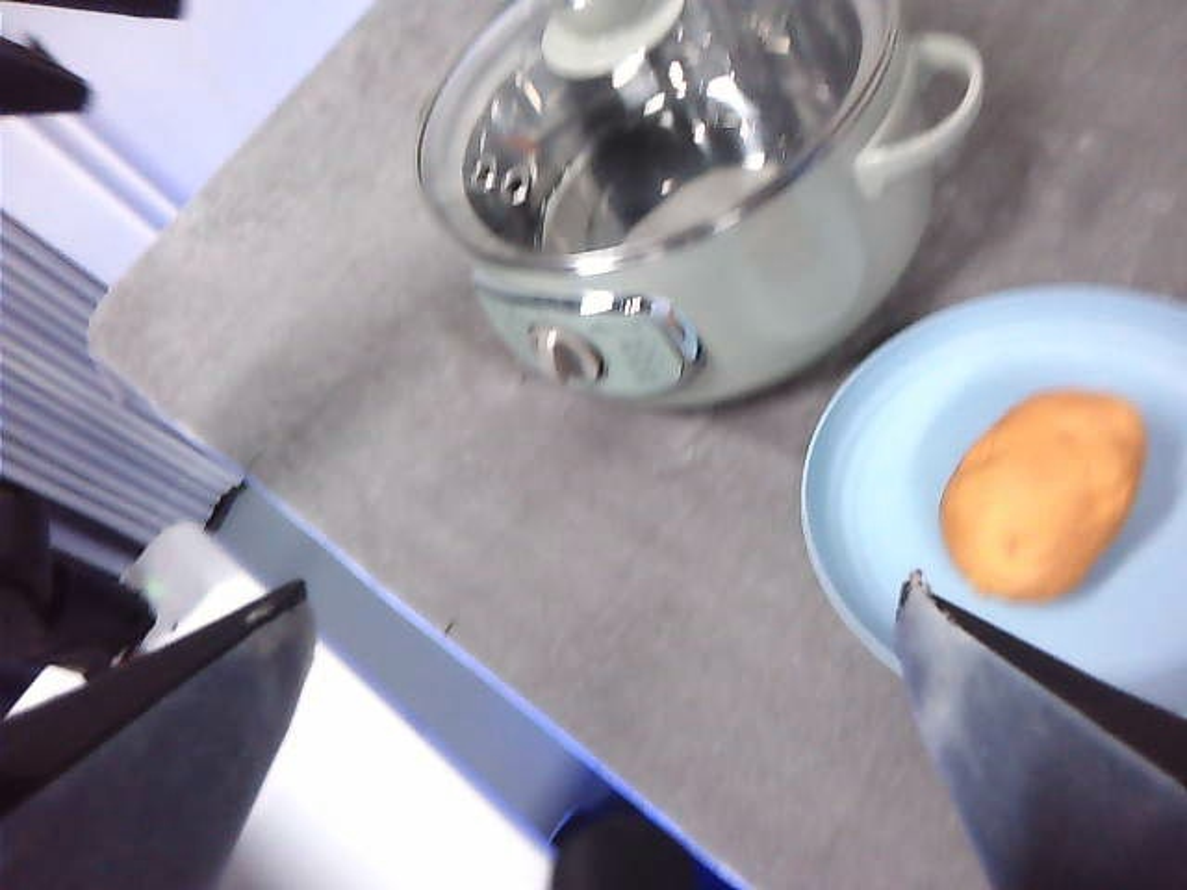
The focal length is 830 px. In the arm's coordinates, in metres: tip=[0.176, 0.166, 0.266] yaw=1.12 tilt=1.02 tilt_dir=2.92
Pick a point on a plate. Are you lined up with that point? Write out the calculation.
Plate: at (891, 464)
Going straight down, the gripper lands at: (827, 857)
Gap right in the image ≈ 0.055 m
Gap up in the image ≈ 0.163 m
Image right, in the arm's axes = (cos(yaw), sin(yaw)) = (cos(1.12), sin(1.12)) = (0.436, 0.900)
Image up, in the arm's axes = (-sin(yaw), cos(yaw)) = (-0.900, 0.436)
Move = gap right × image right + gap up × image up = 0.055 × (0.436, 0.900) + 0.163 × (-0.900, 0.436) = (-0.123, 0.121) m
Goal = tip + move = (0.176, 0.166) + (-0.123, 0.121) = (0.053, 0.287) m
Distance to move = √((-0.123)² + 0.121²) = 0.173 m
Lined up (within 0.02 m)? 0.173 ≥ 0.02, so no
